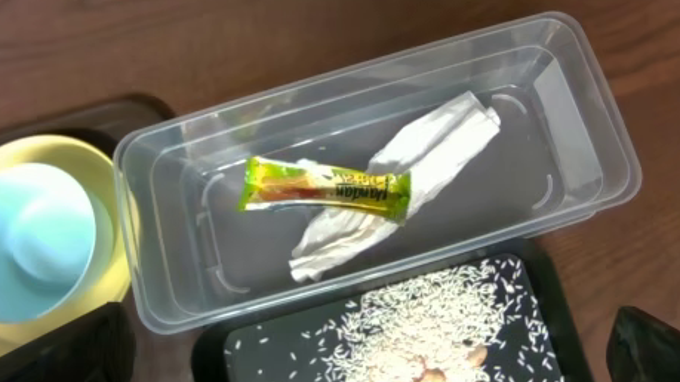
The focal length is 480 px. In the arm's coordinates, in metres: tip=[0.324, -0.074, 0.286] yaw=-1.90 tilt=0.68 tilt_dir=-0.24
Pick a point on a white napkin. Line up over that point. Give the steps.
White napkin: at (436, 144)
Going straight down, the gripper lands at: (393, 305)
Offset right in the image ~ 0.035 m
Offset up in the image ~ 0.123 m
Image right, in the arm's axes = (cos(yaw), sin(yaw)) = (cos(-1.90), sin(-1.90)) = (-0.323, -0.946)
Image up, in the arm's axes = (-sin(yaw), cos(yaw)) = (0.946, -0.323)
Move = offset right * image right + offset up * image up = 0.035 * (-0.323, -0.946) + 0.123 * (0.946, -0.323) = (0.105, -0.073) m
New position = tip + move = (0.324, -0.074) + (0.105, -0.073) = (0.429, -0.147) m
Distance to move = sqrt(0.105**2 + (-0.073)**2) = 0.128 m
Lined up to begin with (within 0.02 m)? 0.128 >= 0.02, so no
